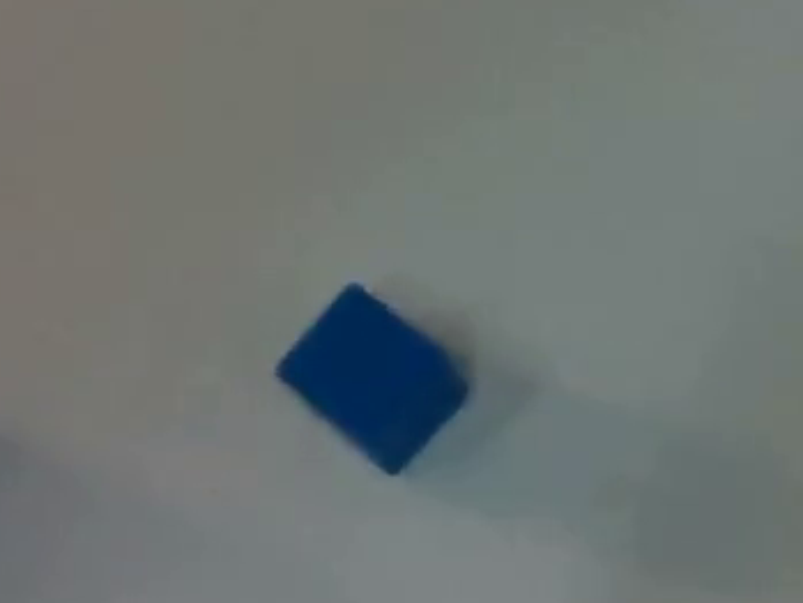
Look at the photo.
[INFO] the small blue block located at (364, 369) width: 3.8 cm
